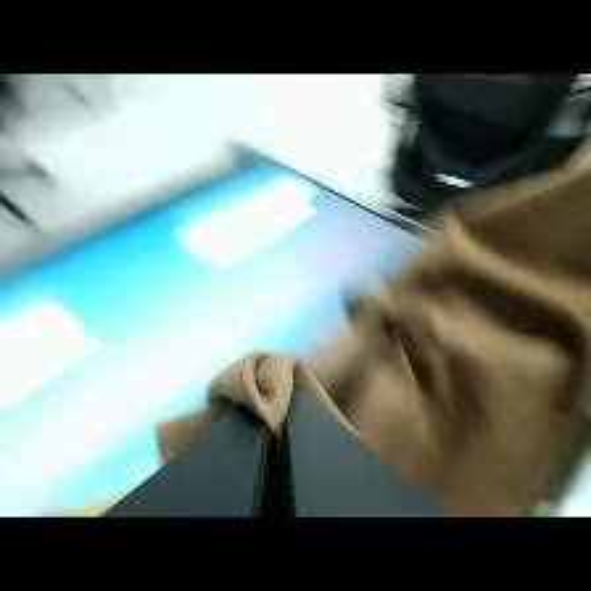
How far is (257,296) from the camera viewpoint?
1101mm

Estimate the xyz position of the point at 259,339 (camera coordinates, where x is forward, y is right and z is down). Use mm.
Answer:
(1022, -25, 54)

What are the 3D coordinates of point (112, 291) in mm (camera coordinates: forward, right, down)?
(1083, -279, -24)

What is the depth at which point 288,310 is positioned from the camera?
1082 millimetres

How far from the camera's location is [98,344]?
3.238 feet

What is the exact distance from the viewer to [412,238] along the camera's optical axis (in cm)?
128.8

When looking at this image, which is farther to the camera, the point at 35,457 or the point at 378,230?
the point at 378,230

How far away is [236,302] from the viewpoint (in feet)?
3.568

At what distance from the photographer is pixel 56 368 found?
943 millimetres

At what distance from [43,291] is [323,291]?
0.480 m

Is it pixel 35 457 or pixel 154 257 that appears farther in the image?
pixel 154 257

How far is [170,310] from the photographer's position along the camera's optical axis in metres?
1.062

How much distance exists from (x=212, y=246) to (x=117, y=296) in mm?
220

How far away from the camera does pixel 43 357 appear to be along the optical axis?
3.135ft

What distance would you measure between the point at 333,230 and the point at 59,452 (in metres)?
0.696

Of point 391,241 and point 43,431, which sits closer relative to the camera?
point 43,431

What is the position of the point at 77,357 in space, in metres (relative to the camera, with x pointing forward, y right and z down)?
(0.962, -0.300, 0.079)

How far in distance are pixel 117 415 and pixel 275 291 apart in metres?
0.364

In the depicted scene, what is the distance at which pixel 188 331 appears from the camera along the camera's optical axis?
1028mm

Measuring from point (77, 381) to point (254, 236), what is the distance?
471mm

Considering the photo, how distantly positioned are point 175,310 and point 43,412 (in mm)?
280
